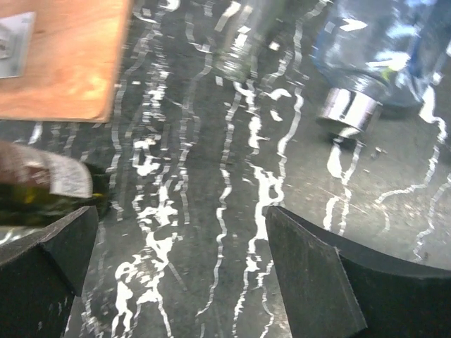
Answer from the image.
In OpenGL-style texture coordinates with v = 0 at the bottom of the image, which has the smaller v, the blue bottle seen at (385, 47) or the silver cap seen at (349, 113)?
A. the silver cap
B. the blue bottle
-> A. the silver cap
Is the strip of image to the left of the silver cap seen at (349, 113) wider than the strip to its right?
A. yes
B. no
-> A. yes
